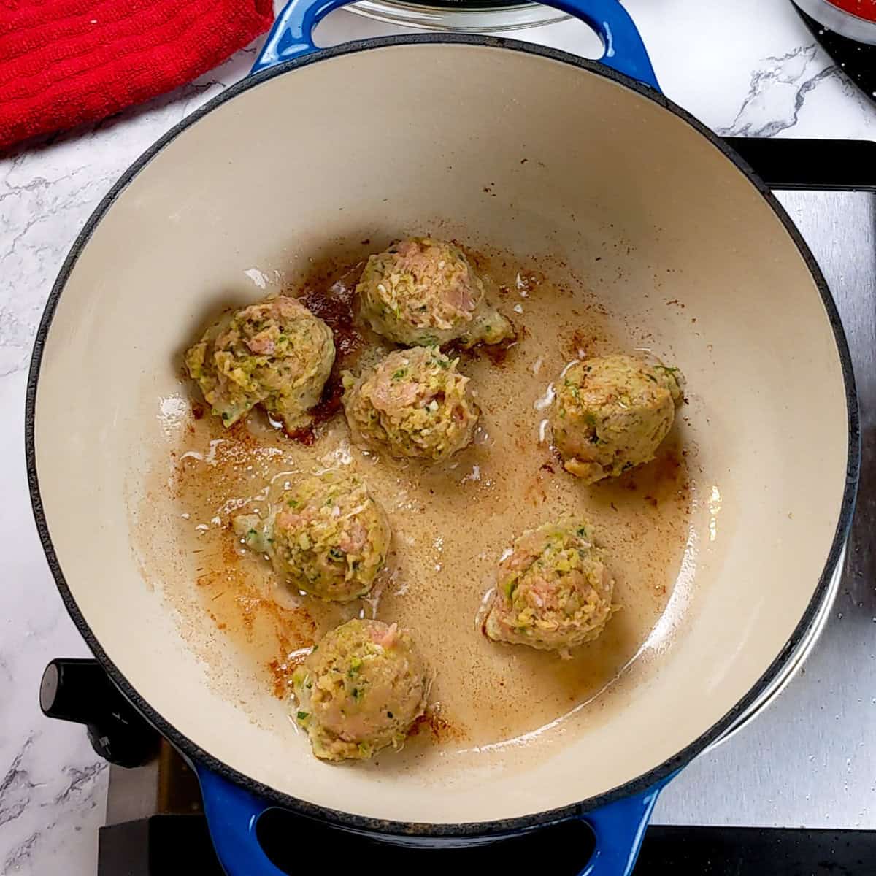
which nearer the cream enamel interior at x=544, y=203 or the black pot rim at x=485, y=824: the black pot rim
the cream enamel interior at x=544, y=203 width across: 25.9 centimeters
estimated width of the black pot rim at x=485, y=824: 24.8 centimeters
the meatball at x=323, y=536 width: 4.2 centimeters
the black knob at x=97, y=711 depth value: 49.4 centimeters
